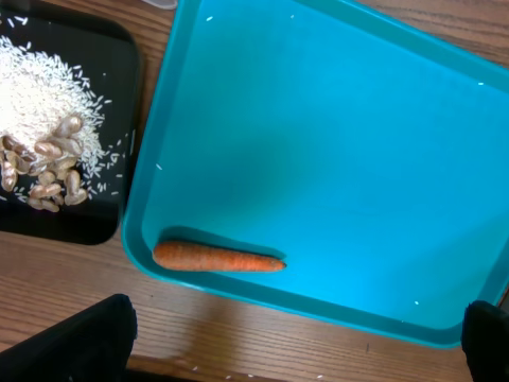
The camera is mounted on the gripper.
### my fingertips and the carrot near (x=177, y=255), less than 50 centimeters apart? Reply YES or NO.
YES

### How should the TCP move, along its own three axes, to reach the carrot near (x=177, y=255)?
left by 11.6 centimeters; down by 12.5 centimeters; forward by 19.6 centimeters

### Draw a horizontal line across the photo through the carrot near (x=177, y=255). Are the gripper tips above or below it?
below

